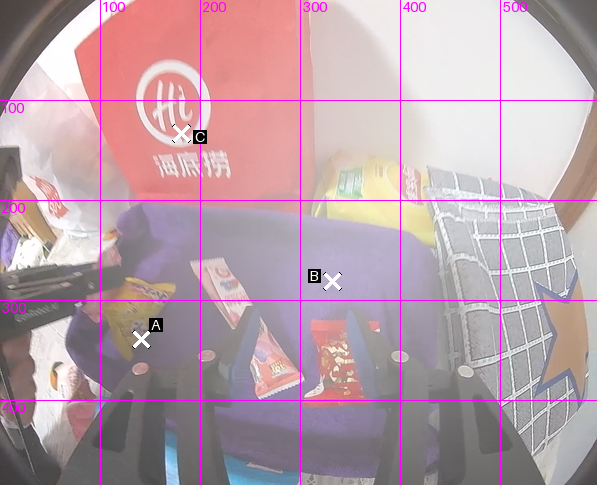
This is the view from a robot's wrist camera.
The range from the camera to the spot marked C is 16.2 centimeters.
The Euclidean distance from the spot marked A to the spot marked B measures 19.6 centimeters.
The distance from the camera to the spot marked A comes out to 17.0 centimeters.
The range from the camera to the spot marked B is 20.9 centimeters.
